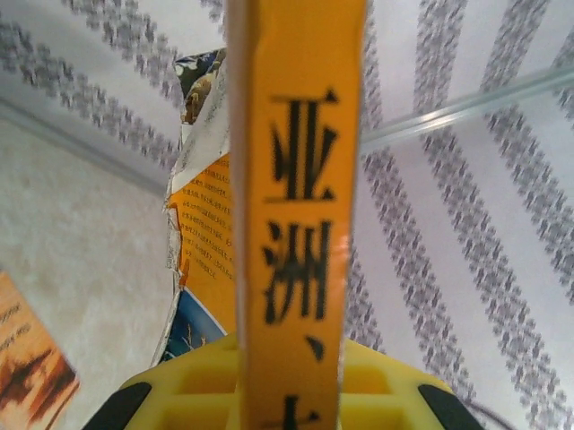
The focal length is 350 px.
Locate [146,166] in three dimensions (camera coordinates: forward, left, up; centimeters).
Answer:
(73.2, 28.0, 10.8)

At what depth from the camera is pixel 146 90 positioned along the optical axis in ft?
1.770

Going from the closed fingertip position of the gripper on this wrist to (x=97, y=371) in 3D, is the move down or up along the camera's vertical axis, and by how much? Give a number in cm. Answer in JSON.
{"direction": "down", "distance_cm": 18.2}

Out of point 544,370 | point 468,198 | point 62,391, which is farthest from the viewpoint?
point 468,198

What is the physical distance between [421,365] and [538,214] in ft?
1.197

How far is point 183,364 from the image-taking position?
7.0 centimetres

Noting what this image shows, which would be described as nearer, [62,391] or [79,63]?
[62,391]

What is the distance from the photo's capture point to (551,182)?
67.2cm

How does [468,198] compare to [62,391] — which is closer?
[62,391]

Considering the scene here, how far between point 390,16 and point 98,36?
0.396m

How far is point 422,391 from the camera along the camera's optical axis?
0.062 metres

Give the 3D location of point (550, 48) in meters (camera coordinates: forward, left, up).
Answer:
(0.649, -0.500, 0.314)

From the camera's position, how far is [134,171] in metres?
0.719

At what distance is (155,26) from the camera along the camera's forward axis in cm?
44.0

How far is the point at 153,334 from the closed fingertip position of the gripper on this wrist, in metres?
0.609

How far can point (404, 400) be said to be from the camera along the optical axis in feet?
0.194

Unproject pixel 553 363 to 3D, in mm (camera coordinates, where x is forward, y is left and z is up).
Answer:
(606, -474, -253)

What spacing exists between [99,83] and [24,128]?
4.80 inches

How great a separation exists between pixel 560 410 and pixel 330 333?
0.777 meters

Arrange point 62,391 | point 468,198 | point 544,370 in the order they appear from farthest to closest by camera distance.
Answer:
point 468,198
point 544,370
point 62,391

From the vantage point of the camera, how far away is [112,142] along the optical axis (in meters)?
0.637

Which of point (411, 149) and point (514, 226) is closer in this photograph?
point (514, 226)

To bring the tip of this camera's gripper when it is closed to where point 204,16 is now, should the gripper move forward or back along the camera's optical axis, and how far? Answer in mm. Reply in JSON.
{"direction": "forward", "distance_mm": 348}

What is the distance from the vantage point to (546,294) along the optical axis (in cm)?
63.2

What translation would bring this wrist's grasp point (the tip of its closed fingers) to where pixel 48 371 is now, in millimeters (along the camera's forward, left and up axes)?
(311, 271, -144)

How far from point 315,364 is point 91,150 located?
67.5 centimetres

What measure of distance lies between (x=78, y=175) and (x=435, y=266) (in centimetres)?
67.1
